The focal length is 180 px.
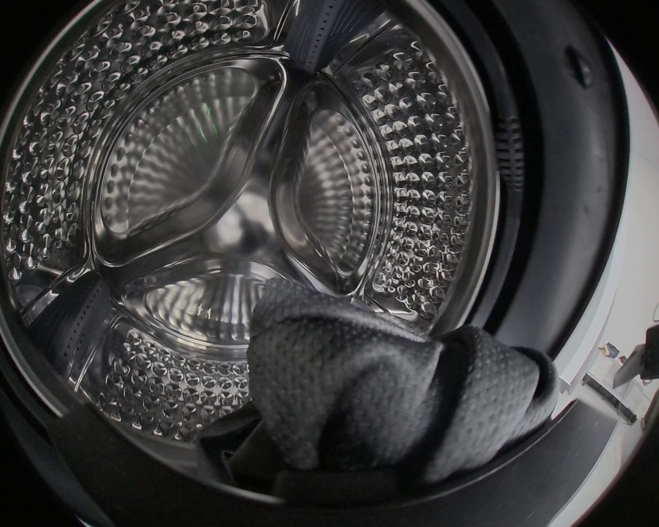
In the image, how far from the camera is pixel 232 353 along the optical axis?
0.230 meters

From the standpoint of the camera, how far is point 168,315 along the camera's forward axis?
227 mm

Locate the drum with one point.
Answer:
[205, 172]

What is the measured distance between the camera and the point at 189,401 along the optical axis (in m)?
0.141
